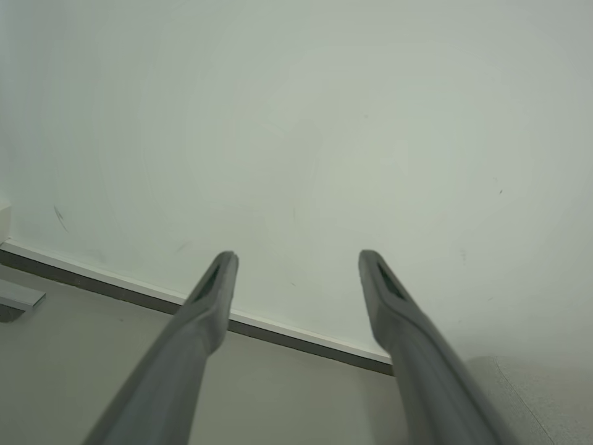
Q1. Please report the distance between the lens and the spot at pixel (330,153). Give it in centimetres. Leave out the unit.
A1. 61.2

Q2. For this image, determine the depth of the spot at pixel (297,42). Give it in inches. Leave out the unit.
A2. 20.8

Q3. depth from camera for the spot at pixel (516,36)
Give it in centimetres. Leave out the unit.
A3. 54.0

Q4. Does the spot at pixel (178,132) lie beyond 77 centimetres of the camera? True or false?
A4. False.

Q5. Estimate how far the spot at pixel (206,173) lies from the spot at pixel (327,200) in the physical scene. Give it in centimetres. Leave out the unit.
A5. 25.7

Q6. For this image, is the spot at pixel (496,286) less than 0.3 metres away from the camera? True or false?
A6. False.

